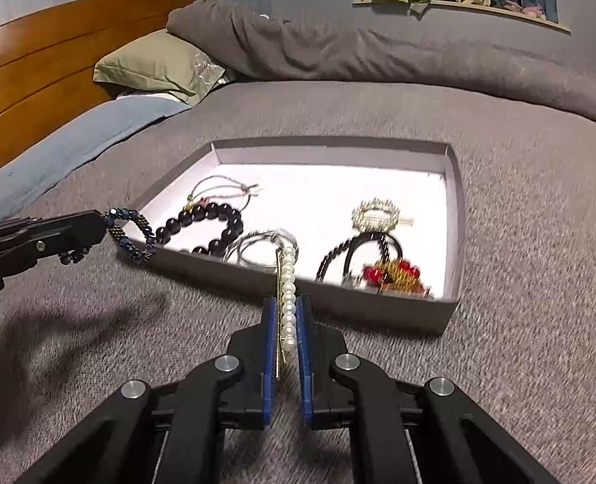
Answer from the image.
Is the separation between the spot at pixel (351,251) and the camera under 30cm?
yes
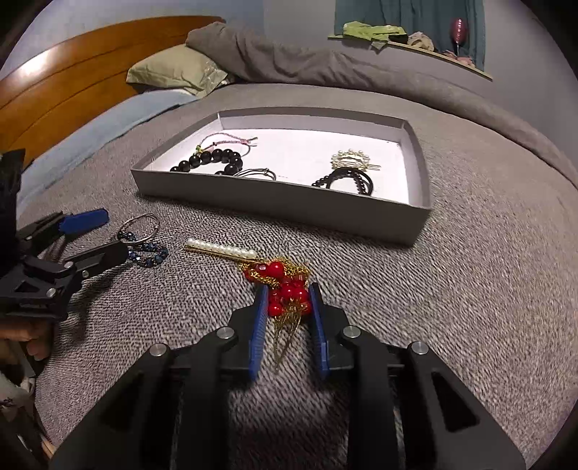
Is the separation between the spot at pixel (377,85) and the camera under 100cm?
yes
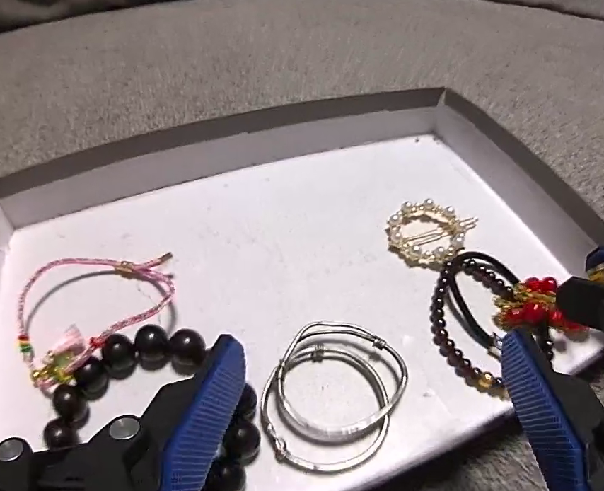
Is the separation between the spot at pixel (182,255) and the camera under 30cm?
yes
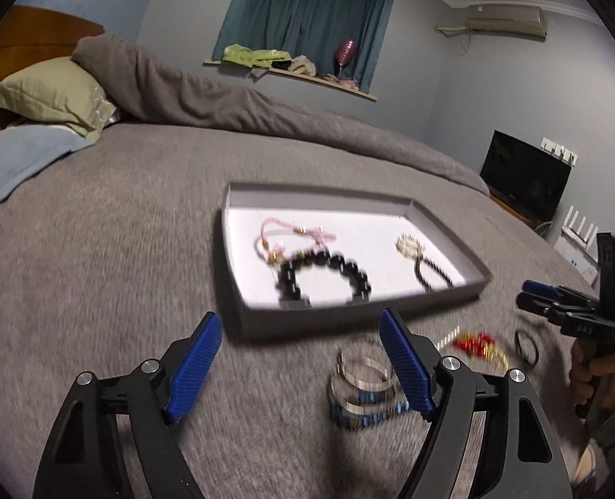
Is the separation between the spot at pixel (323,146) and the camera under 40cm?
no
